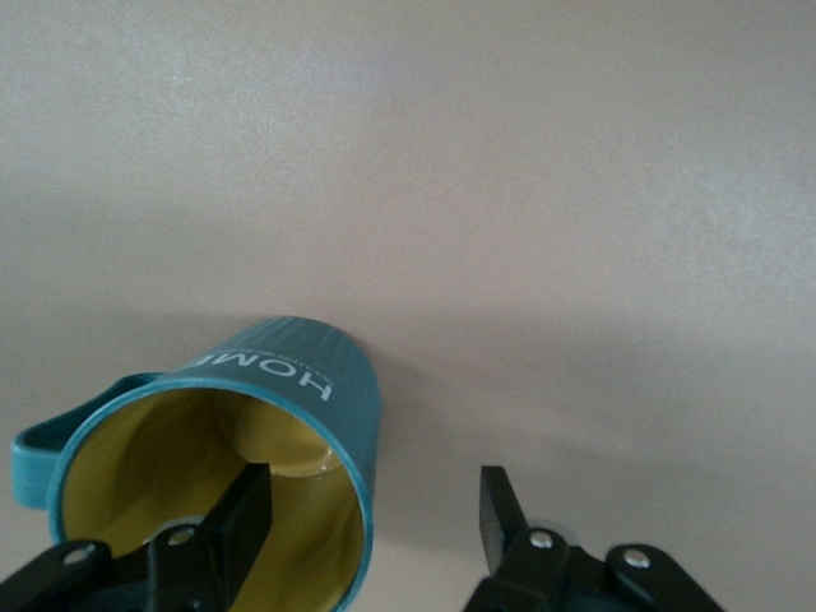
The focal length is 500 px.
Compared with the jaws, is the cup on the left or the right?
Left.
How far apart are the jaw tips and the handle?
10 cm.
